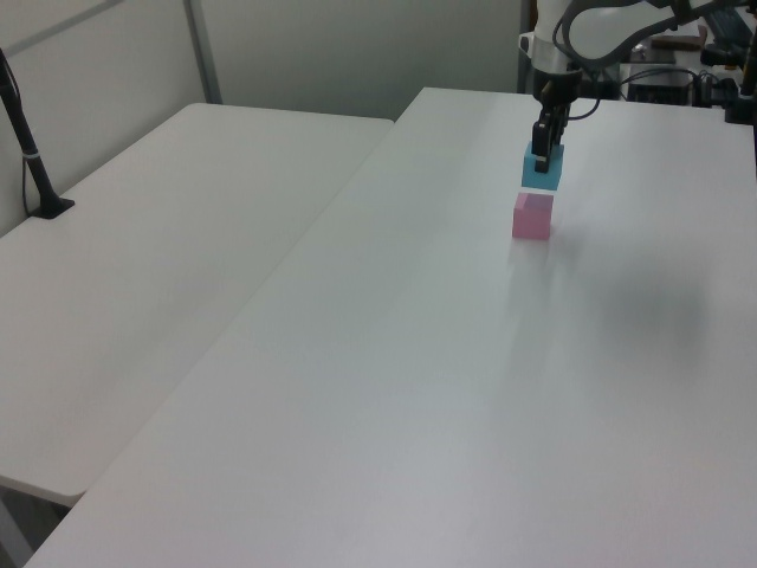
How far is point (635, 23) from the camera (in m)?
0.931
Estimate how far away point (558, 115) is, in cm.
118.2
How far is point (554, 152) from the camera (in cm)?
127.8
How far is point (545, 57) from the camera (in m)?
1.107
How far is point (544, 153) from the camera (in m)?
1.187
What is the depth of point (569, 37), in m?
0.981
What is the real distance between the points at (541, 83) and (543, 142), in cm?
9.3
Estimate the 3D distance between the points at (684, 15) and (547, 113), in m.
0.292
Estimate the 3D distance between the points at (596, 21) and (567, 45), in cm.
5.7
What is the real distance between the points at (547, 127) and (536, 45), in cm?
12.6
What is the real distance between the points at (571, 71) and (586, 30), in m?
0.156
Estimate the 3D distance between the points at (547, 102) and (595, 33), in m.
0.206
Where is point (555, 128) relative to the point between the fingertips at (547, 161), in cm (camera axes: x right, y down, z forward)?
-0.4, -4.2, -7.4
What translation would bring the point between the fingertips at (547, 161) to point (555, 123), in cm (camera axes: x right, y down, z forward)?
-0.4, -4.9, -7.7
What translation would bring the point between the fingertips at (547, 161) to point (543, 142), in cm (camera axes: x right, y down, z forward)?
-2.7, -1.5, -9.1
